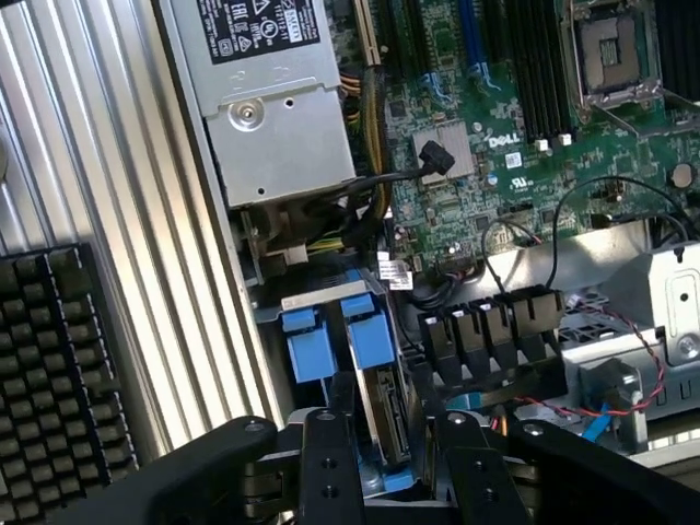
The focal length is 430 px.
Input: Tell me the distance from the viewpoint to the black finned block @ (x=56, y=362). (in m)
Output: Estimated at 0.342 m.
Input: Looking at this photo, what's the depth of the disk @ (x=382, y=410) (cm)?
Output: That's 24.4 cm.
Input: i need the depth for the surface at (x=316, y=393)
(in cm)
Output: The surface at (x=316, y=393) sits about 26.9 cm away.
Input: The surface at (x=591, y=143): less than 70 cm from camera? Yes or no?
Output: Yes
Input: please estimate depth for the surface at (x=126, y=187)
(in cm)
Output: About 36.3 cm.
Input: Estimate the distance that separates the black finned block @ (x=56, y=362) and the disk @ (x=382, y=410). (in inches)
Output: It comes to 10.7 in.
